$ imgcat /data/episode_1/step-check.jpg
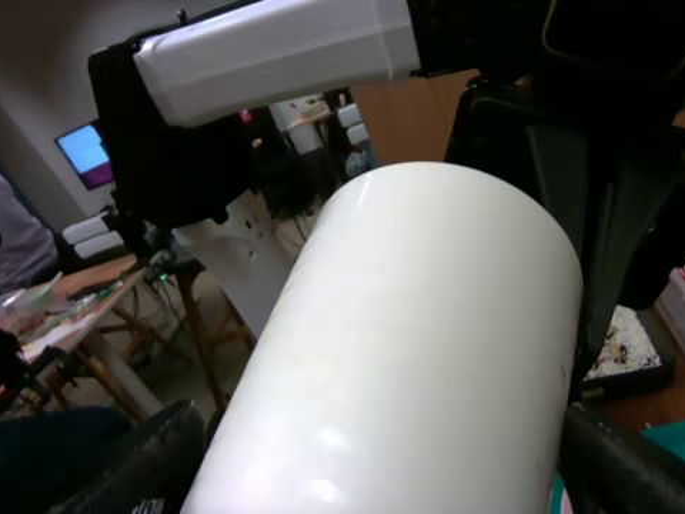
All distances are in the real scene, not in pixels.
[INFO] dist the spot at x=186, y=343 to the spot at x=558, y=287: 137 inches
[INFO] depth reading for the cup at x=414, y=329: 3 inches
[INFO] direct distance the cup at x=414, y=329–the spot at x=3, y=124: 213 inches
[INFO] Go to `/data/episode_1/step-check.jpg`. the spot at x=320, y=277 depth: 4 inches
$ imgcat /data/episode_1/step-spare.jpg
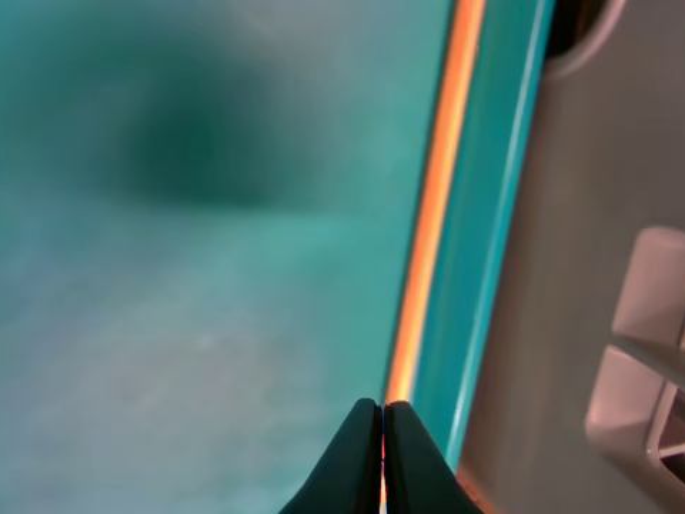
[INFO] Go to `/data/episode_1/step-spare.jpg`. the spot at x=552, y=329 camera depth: 5 inches
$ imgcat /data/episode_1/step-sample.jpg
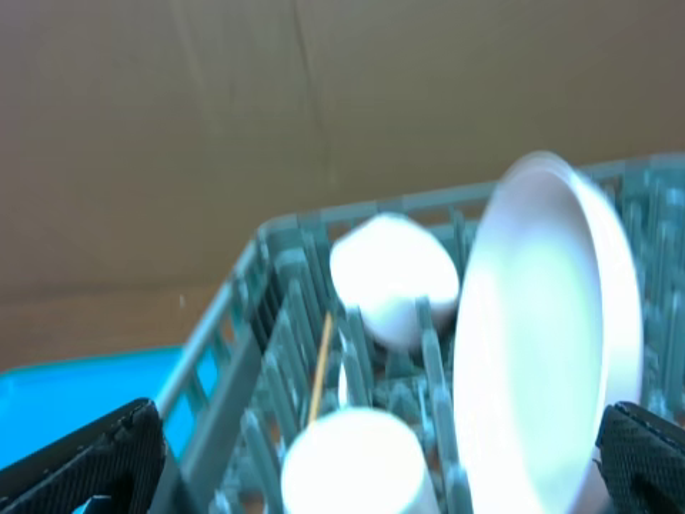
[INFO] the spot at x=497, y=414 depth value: 11 inches
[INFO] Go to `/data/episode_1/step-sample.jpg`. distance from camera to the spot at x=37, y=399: 20 inches
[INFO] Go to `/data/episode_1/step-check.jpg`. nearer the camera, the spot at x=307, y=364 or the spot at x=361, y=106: The spot at x=307, y=364
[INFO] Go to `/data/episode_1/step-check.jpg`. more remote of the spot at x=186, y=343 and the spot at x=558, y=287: The spot at x=186, y=343
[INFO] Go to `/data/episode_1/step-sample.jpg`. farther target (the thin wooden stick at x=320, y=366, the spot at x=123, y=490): The thin wooden stick at x=320, y=366
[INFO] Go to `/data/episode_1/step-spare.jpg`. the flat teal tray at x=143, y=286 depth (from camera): 5 inches
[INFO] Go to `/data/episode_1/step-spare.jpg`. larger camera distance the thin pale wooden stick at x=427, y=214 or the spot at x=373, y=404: The thin pale wooden stick at x=427, y=214
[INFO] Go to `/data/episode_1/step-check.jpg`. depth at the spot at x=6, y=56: 163 inches
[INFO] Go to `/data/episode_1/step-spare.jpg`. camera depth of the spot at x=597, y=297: 4 inches
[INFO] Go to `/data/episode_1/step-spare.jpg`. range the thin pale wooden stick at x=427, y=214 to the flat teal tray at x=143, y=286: 3 inches
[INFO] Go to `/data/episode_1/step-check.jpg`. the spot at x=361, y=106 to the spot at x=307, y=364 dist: 34 inches
